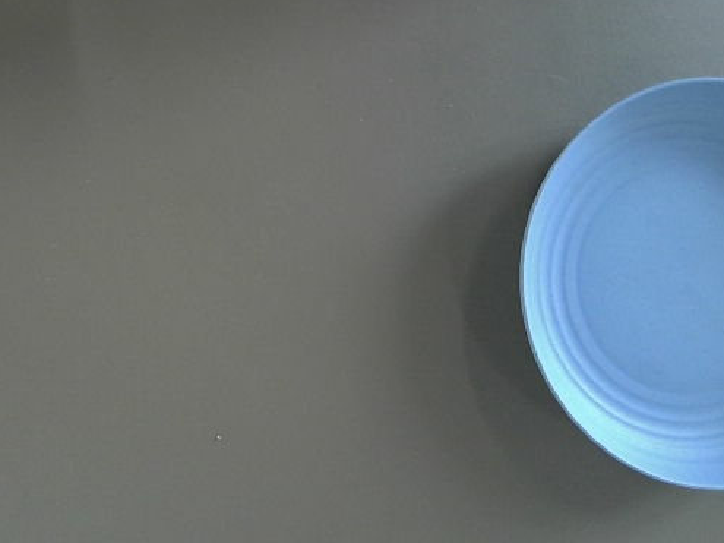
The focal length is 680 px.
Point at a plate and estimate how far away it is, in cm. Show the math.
Location: (651, 290)
Opposite edges: (632, 95), (632, 469)
Size in the image = 469 − 95 = 374 px
Physical size ≈ 20.0 cm
Distance = focal length × physical size ÷ size in the image = 680 × 20.0 ÷ 374 = 36.4 cm
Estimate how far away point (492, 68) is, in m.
0.397
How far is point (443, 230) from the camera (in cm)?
39.0
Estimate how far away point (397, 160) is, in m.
0.390
